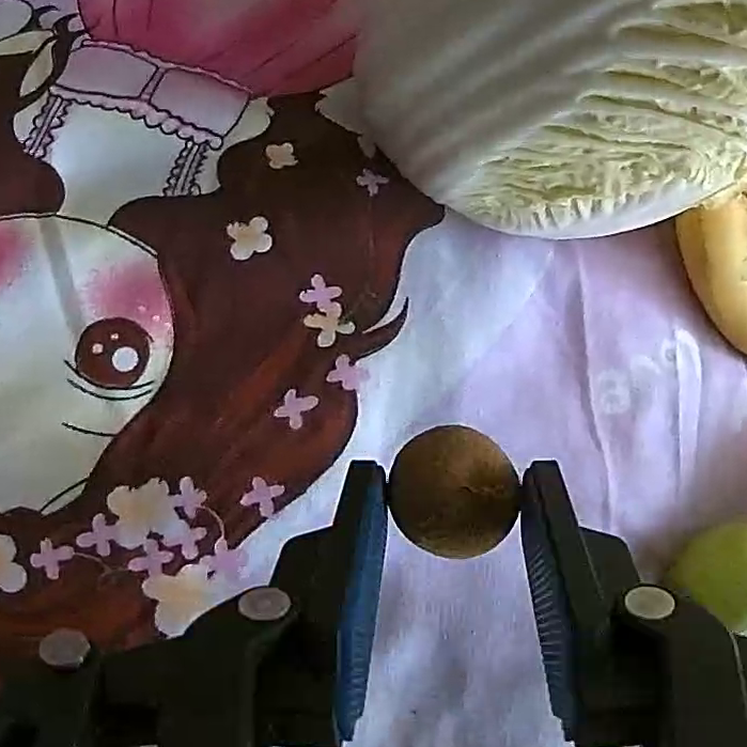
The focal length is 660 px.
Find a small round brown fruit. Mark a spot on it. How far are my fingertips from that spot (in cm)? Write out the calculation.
Where the fingertips would meet: pixel (445, 484), depth: about 13.1 cm
Small round brown fruit: pixel (456, 491), depth: about 11.5 cm
Ahead = object depth - fingertip depth = 11.5 - 13.1 = -1.6 cm
Right of the fingertips: about 0.2 cm
Down from the fingertips: about -0.3 cm
Distance = sqrt(ahead^2 + right^2 + down^2) = sqrt((-1.6)^2 + 0.2^2 + (-0.3)^2) = 1.6 cm
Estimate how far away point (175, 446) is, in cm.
14.9
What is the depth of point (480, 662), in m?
0.16
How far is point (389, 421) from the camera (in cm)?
17.5
